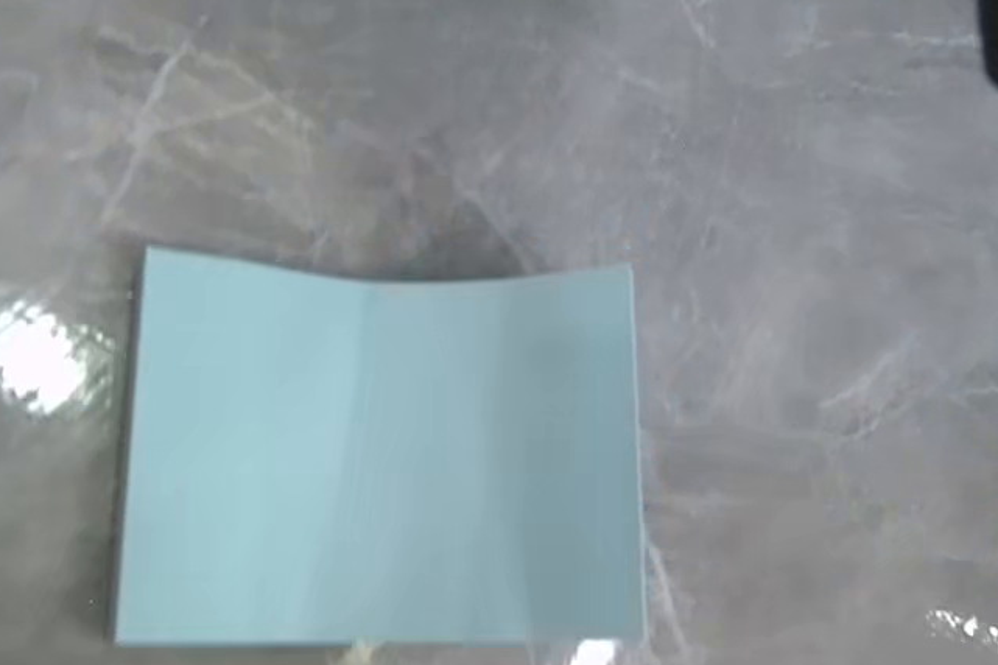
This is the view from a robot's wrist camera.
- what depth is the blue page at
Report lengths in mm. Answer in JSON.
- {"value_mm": 161}
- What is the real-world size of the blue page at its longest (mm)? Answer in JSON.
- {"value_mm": 79}
